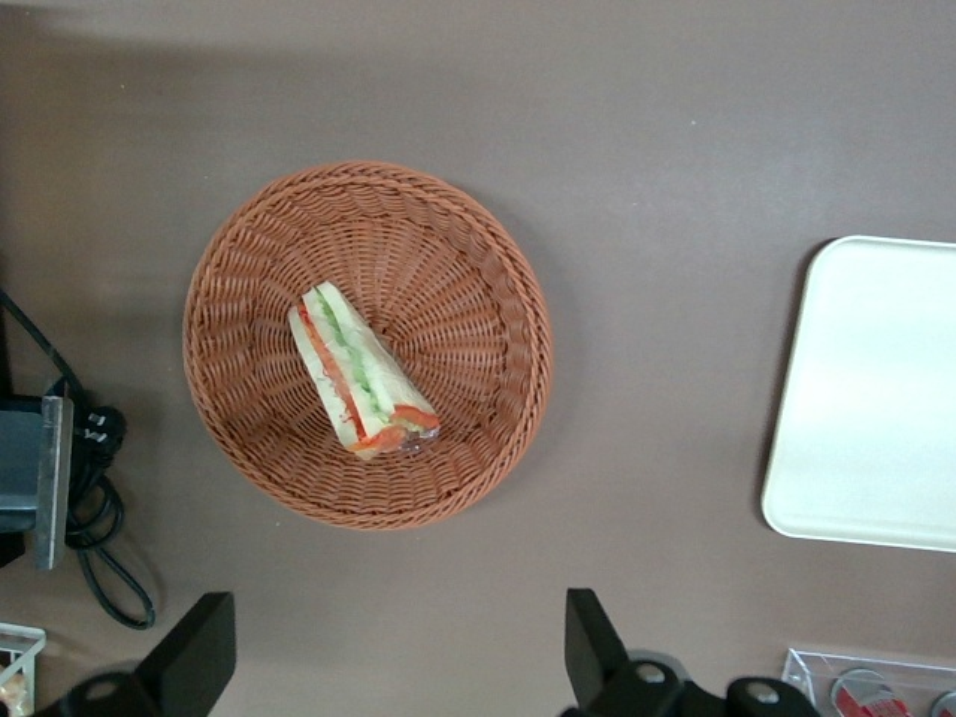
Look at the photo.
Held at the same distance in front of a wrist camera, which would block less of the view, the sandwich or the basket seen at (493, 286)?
the sandwich
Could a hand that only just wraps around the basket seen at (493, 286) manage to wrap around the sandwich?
yes
